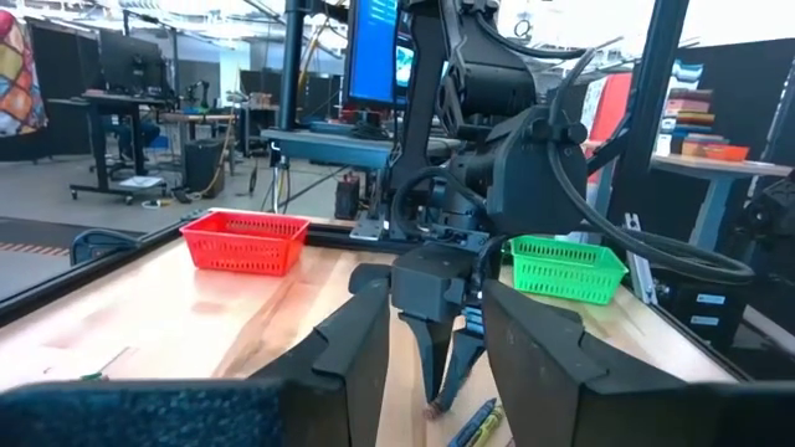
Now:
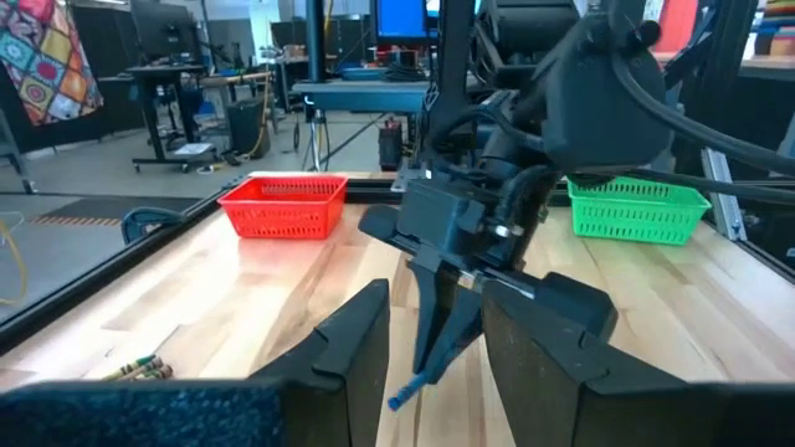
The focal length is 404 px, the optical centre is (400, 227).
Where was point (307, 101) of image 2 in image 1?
[273, 146]
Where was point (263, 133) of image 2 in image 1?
[219, 174]
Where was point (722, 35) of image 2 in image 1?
[636, 132]
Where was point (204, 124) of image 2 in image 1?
[156, 158]
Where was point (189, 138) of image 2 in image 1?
[138, 170]
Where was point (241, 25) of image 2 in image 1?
[209, 68]
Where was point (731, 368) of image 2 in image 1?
hidden
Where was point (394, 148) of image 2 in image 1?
[350, 202]
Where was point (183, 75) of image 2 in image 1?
[142, 107]
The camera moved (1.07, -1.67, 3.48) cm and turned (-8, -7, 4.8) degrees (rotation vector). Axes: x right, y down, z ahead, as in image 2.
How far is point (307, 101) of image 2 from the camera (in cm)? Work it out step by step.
Match in image 1: (273, 146)
Lens distortion: small
With the camera's turn undone = (273, 146) rotated by (8, 7, -4.8) degrees = (313, 98)
Disparity in x = 313 − 307 = 6 px, too small to triangulate
Depth ≈ 111.3 cm
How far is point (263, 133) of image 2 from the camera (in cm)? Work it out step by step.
Match in image 1: (219, 174)
Lens distortion: small
With the camera's turn undone = (219, 174) rotated by (8, 7, -4.8) degrees = (266, 132)
Disparity in x = 266 − 263 = 3 px, too small to triangulate
Depth ≈ 396.9 cm
